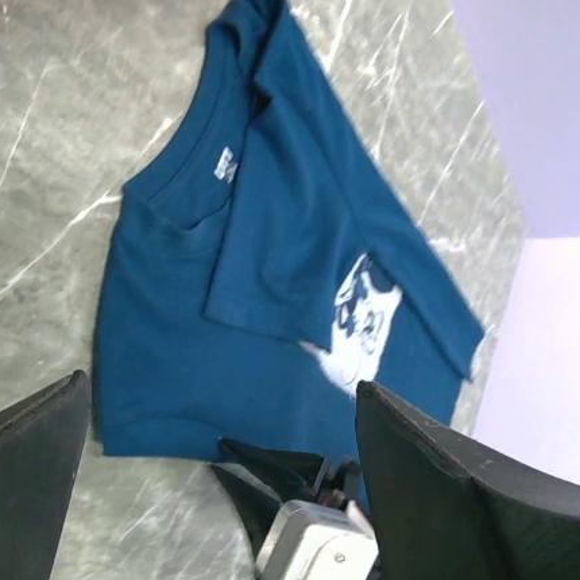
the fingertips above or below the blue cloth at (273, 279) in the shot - below
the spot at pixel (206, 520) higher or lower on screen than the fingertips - lower
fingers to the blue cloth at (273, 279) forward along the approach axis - 21.9 cm
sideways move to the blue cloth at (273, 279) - 2.8 cm to the right
